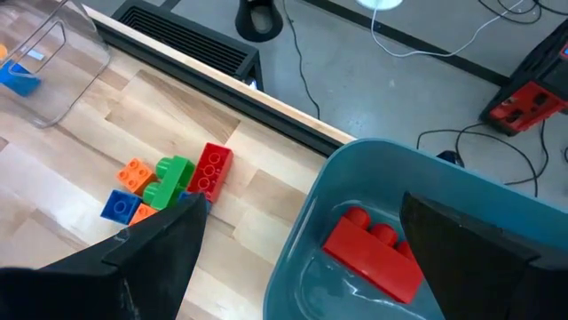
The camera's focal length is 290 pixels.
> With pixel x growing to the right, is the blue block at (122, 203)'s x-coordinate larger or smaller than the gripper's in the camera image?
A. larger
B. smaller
B. smaller
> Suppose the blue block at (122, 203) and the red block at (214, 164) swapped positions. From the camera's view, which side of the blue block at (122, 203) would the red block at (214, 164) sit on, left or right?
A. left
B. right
A. left
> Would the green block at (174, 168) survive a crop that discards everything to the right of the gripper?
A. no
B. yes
B. yes
